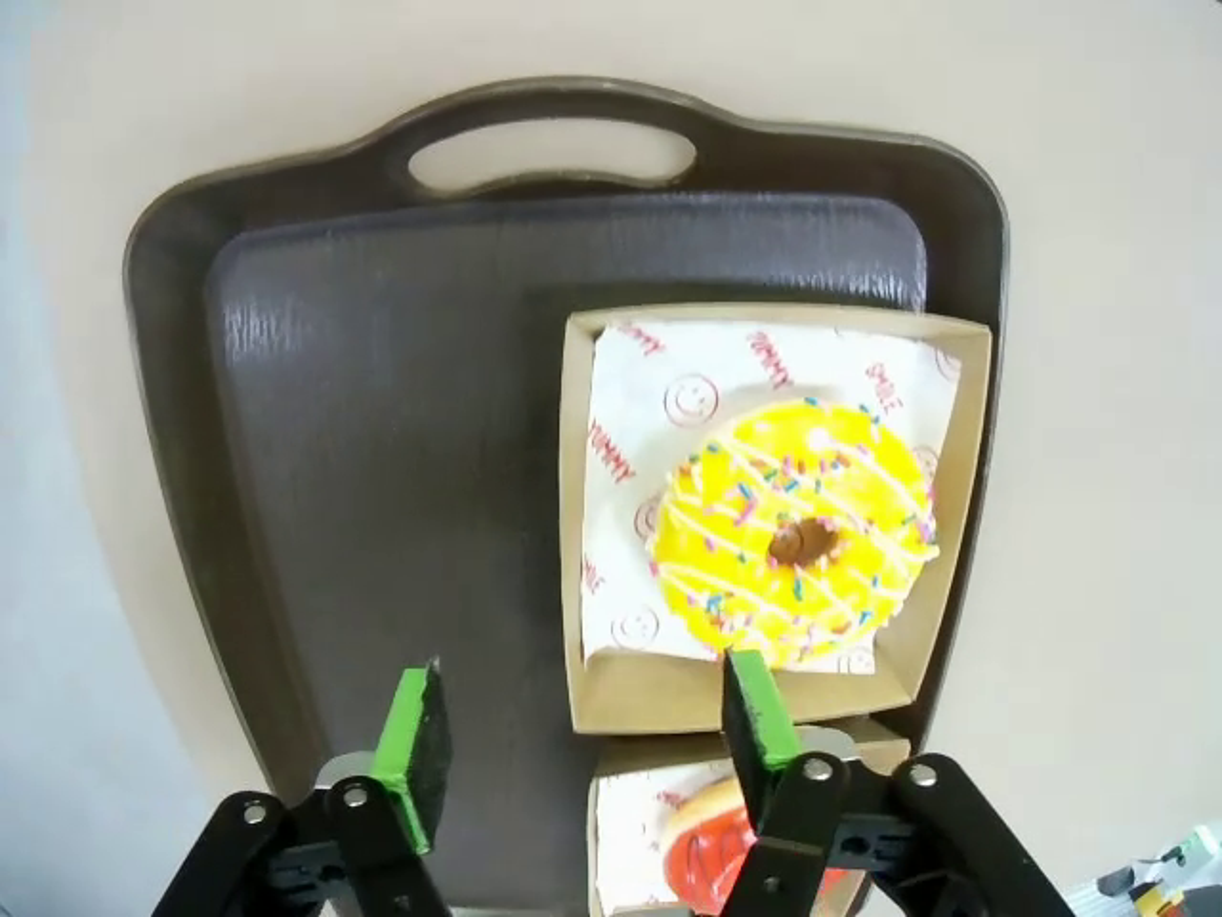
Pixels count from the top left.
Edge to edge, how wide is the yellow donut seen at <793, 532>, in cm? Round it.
9 centimeters
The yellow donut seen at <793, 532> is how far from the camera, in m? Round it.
0.22 meters
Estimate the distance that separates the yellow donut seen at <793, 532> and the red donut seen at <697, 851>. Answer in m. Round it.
0.15 meters
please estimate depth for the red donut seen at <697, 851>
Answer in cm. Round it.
27 centimeters
